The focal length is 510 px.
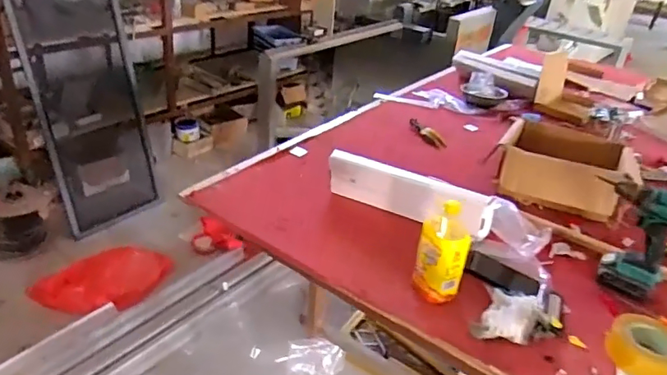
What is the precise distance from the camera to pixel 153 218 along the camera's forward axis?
2.33 meters

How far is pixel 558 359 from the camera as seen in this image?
38.15 inches

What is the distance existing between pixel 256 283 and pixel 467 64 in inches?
52.07

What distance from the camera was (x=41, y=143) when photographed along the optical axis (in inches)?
86.91

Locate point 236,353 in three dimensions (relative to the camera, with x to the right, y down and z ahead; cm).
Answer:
(-36.0, 61.2, 190.1)

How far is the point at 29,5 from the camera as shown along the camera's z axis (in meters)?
2.42

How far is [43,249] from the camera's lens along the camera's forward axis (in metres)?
2.20

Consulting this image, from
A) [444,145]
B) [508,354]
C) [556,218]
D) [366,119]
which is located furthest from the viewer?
[366,119]

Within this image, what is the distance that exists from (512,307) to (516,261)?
23.7 centimetres

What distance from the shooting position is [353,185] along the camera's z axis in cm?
131.7

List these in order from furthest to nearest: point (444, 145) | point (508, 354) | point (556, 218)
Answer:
1. point (444, 145)
2. point (556, 218)
3. point (508, 354)

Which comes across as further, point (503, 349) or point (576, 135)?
point (576, 135)

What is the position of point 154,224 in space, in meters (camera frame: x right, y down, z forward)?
(-0.809, 0.169, 2.328)

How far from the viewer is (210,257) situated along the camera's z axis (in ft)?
7.48

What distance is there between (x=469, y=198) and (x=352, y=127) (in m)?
0.69

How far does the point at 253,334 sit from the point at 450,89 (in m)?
1.28

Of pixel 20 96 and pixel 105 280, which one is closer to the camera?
pixel 105 280

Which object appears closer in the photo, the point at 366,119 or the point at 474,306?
the point at 474,306

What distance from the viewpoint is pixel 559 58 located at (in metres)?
2.19

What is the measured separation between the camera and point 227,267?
224.0 centimetres

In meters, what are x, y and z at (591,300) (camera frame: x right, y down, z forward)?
(0.627, 0.275, 1.253)

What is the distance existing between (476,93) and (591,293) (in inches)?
43.62

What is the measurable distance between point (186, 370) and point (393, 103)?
4.157 ft
